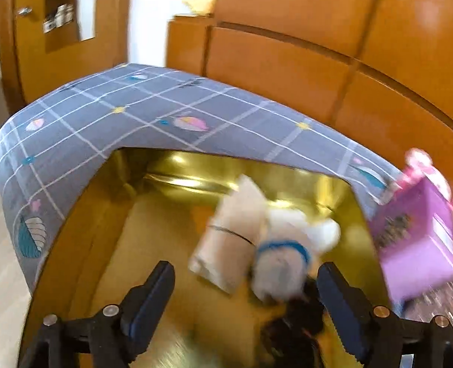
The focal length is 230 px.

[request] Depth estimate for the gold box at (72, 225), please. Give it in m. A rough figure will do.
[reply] 0.17
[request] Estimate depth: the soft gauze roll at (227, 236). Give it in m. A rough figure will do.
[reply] 0.19
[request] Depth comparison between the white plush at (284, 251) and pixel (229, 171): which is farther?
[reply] pixel (229, 171)
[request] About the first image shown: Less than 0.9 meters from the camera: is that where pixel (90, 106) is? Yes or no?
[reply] Yes.
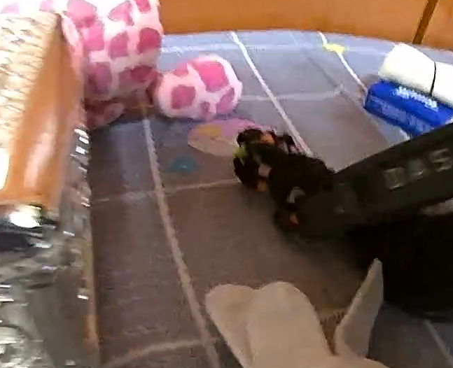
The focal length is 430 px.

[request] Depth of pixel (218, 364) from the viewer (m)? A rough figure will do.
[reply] 0.17
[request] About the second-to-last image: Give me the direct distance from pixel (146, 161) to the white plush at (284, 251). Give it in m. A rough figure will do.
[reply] 0.18
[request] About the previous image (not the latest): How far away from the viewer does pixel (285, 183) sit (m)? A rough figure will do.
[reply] 0.26
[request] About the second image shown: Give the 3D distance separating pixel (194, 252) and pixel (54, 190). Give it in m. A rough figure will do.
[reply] 0.12
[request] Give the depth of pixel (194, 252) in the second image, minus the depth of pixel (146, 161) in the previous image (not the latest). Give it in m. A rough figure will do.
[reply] -0.04
